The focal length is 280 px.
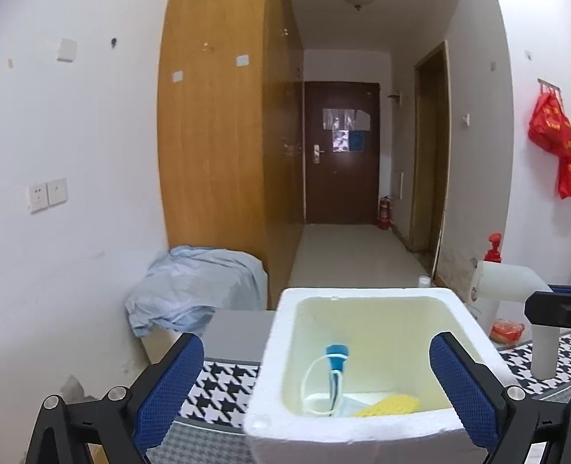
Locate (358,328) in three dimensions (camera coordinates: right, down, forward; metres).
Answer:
(0.074, 0.098, 0.262)

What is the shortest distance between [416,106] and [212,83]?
6.824 feet

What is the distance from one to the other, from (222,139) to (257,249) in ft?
1.941

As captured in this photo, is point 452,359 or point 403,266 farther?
point 403,266

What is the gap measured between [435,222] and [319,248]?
4.161 ft

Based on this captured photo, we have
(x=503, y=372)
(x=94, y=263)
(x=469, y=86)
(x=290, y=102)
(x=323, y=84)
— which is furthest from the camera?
(x=323, y=84)

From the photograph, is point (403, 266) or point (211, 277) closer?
point (211, 277)

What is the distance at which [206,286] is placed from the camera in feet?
3.726

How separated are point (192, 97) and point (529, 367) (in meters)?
1.598

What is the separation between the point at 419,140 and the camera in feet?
7.929

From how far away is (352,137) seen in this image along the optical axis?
3568 mm

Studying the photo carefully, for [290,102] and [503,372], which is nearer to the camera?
[503,372]

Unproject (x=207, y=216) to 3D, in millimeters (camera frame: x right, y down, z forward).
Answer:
(-417, -84, 1430)

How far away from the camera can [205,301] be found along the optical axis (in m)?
1.044

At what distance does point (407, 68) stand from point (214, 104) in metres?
2.449

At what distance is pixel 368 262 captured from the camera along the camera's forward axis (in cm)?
257.7

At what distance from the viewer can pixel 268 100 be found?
137.8 cm

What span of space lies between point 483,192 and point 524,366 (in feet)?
4.583

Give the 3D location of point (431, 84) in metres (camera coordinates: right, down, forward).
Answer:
(1.387, -1.509, 2.180)

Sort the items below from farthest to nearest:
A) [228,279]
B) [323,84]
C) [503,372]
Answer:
[323,84], [228,279], [503,372]

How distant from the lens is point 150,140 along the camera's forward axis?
1270 mm

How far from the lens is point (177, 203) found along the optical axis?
1428 mm

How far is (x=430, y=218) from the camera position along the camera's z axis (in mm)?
2589
